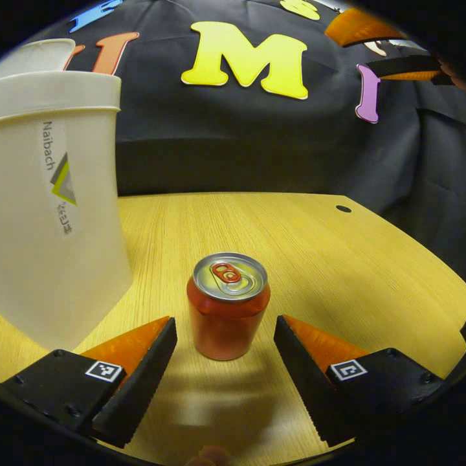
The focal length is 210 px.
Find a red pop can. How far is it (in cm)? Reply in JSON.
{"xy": [228, 288], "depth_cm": 12.2}
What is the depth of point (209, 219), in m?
0.433
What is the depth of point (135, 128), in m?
0.379
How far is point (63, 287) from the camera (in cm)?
12.9
